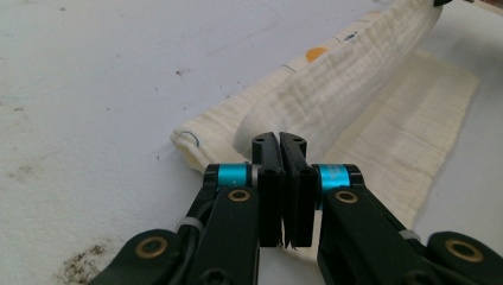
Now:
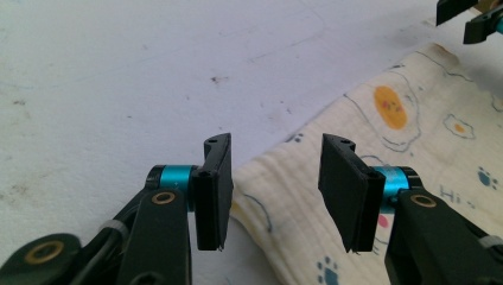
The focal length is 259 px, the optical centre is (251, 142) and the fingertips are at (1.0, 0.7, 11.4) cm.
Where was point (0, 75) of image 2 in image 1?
[2, 91]
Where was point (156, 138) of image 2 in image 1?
[130, 122]
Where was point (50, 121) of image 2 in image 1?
[44, 120]
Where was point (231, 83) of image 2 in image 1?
[194, 73]
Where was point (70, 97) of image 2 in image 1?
[59, 101]
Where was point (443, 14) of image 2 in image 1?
out of view
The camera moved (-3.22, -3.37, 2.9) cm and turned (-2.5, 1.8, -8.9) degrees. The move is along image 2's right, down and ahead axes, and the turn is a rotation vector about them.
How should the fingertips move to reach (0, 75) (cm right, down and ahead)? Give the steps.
Same point in image 1: (2, 91)
Lens distortion: small
With the camera's turn undone = (2, 91) rotated by (2.5, -1.8, 8.9) degrees = (-5, 37)
Disparity in y = 37 - 75 = -38 px
Pixels from centre = 37 - 142 = -105 px
Depth = (focal length * move down - pixels from centre * move ahead) / disparity = (259 * (-3.37) - (-105) * 2.9) / (-38) = (-872.83 - (-304.5)) / (-38) = -568.33 / (-38) = 15.0 cm
Right of the camera: about -14.7 cm
Down from the camera: about -3.9 cm
From the fingertips = (right, down, depth) - fingertips = (-14.7, -3.9, 15.0) - (1.0, 0.7, 11.4) = (-15.7, -4.6, 3.6) cm
Between the fingers? no
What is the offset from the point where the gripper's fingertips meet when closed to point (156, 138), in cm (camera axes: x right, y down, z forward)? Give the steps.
Same point in image 1: (130, 122)
Lens distortion: small
With the camera's turn undone = (130, 122) rotated by (2.5, -1.8, 8.9) degrees = (125, 91)
Disparity in y = 91 - 138 = -47 px
Pixels from centre = 91 - 142 = -51 px
Depth = (focal length * move down - pixels from centre * move ahead) / disparity = (259 * (-3.37) - (-51) * 2.9) / (-47) = (-872.83 - (-147.9)) / (-47) = -724.93 / (-47) = 15.4 cm
Right of the camera = (x - centre x) * depth / focal length = (156 - 251) * 15.4 / 259 = -5.6 cm
Down from the camera = (y - centre y) * depth / focal length = (138 - 142) * 15.4 / 259 = -0.2 cm
From the fingertips = (right, down, depth) - fingertips = (-5.6, -0.2, 15.4) - (1.0, 0.7, 11.4) = (-6.6, -0.9, 4.0) cm
Between the fingers? no
